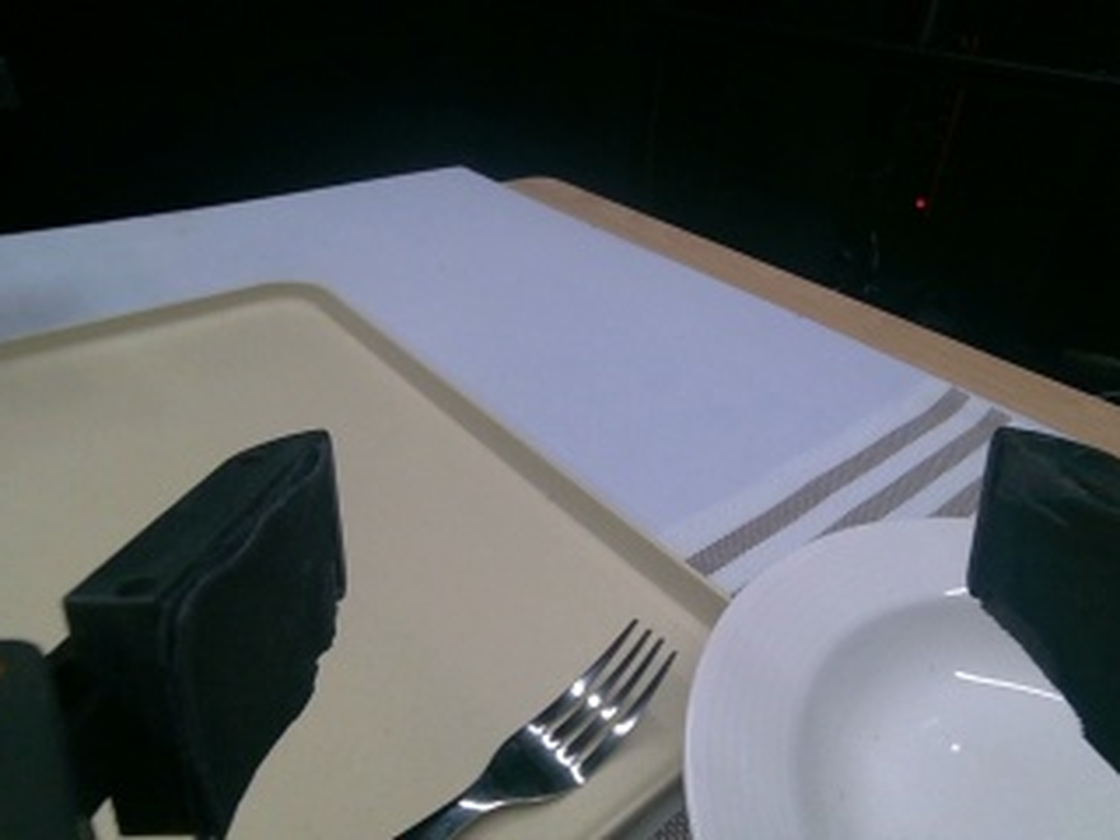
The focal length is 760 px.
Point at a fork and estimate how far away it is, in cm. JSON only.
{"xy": [554, 754], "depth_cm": 21.7}
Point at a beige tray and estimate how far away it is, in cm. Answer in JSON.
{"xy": [29, 442], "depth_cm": 32.7}
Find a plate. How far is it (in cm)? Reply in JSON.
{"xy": [883, 726], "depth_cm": 22.5}
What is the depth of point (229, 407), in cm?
36.0
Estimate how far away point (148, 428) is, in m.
0.341
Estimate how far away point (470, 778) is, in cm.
21.3
